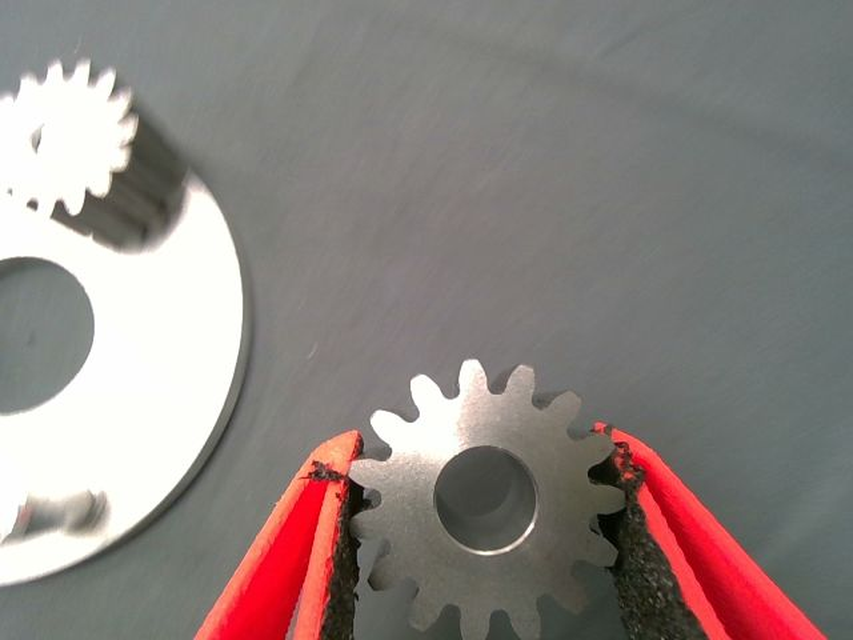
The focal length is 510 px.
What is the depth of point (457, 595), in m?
0.073
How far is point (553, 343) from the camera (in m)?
0.154
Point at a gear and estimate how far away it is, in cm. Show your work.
Position in the image: (487, 560)
Endpoints: (381, 502), (623, 495)
Size in pixels = sqrt((623 - 381)**2 + (502 - 495)**2) = 242 px
Real size ~ 3.6 cm
Depth = focal length * real size / size in pixels = 510 * 3.6 / 242 = 7.6 cm
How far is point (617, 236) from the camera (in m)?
0.159
